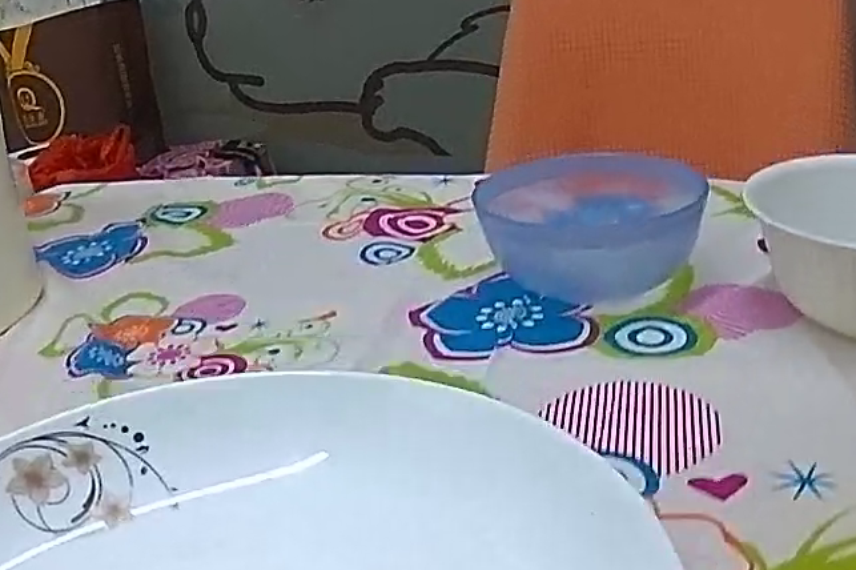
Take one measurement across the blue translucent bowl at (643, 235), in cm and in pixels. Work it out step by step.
Actual size ≈ 8.6 cm
Edge pixels: (486, 236), (701, 220)
Size in pixels = √((701 − 486)² + (236 − 220)²) = 216 px
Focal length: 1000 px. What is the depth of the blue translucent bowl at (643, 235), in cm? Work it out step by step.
Distance = focal length × actual size / size in pixels = 1000 × 8.6 / 216 = 39.8 cm
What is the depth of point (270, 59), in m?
1.660
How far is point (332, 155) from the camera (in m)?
1.710
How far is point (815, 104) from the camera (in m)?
0.814
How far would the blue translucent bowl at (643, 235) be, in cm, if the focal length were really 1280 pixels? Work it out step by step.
Distance = focal length × actual size / size in pixels = 1280 × 8.6 / 216 = 51.0 cm
